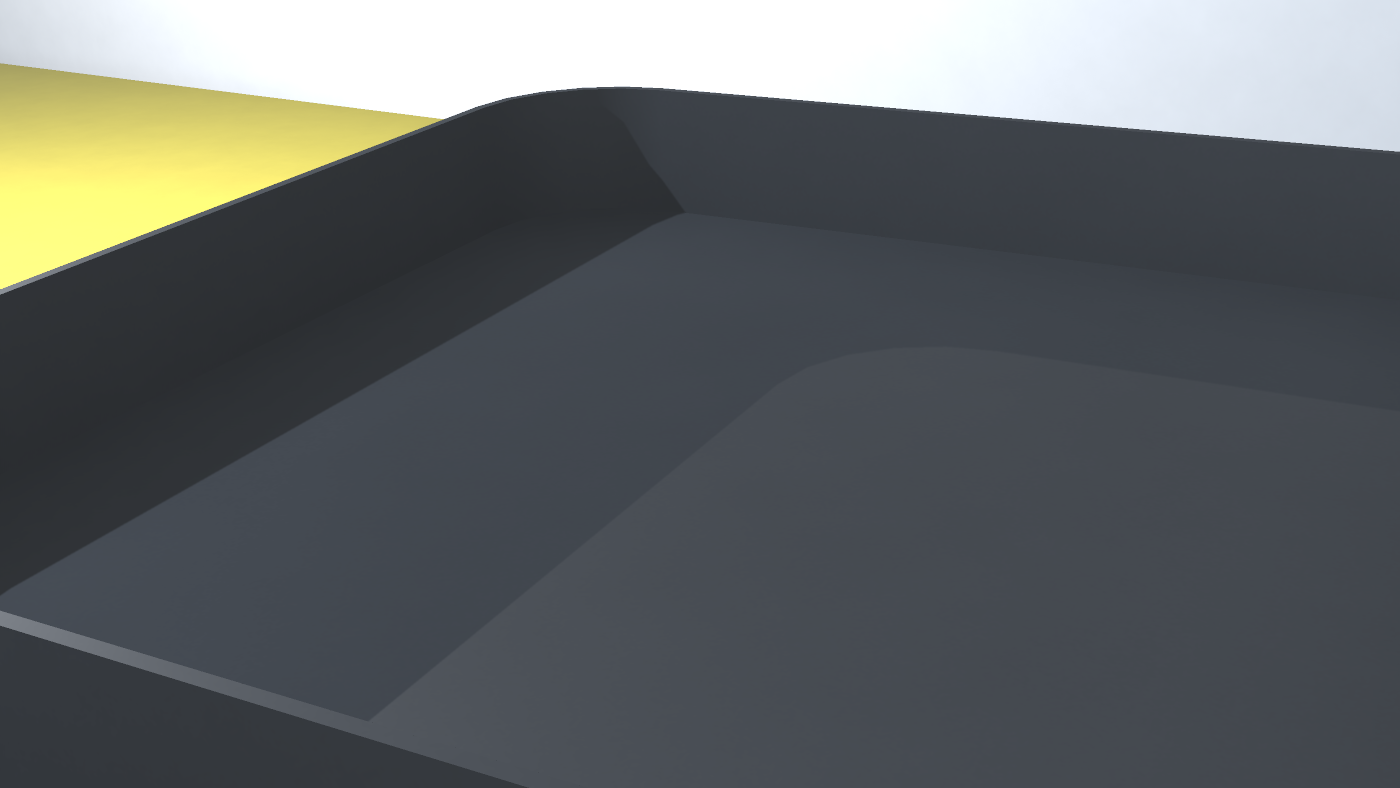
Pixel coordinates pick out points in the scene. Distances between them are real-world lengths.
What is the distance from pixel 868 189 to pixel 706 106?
1.61 inches

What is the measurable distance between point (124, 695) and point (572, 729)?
53 millimetres

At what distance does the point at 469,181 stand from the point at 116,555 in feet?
0.479

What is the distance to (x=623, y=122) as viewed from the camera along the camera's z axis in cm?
37.7

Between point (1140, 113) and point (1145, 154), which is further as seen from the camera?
point (1140, 113)

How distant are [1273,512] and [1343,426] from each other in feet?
0.113

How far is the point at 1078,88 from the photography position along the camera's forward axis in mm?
2395

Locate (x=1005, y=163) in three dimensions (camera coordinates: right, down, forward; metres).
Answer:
(0.062, -0.046, 0.340)

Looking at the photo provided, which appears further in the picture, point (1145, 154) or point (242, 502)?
point (1145, 154)

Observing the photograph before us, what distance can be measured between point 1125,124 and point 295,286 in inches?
86.55

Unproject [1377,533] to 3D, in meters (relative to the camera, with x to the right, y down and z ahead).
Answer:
(0.092, 0.019, 0.230)

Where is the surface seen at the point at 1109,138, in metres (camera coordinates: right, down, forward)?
(0.080, -0.050, 0.328)

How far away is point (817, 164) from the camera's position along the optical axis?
0.360m

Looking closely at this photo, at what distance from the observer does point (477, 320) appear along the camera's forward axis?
31.9cm

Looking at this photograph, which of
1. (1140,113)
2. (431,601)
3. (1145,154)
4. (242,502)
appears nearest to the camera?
(431,601)

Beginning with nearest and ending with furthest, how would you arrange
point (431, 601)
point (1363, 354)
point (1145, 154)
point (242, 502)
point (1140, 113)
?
point (431, 601)
point (242, 502)
point (1363, 354)
point (1145, 154)
point (1140, 113)

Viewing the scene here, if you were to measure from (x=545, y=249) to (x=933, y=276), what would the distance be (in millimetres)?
83

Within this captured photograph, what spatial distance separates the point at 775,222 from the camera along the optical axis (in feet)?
1.214

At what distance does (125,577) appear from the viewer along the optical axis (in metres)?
0.230

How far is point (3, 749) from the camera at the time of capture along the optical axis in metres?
0.172

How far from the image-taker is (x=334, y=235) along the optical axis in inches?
12.76

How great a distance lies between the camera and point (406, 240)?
13.56 inches

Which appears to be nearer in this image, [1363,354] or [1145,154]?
[1363,354]
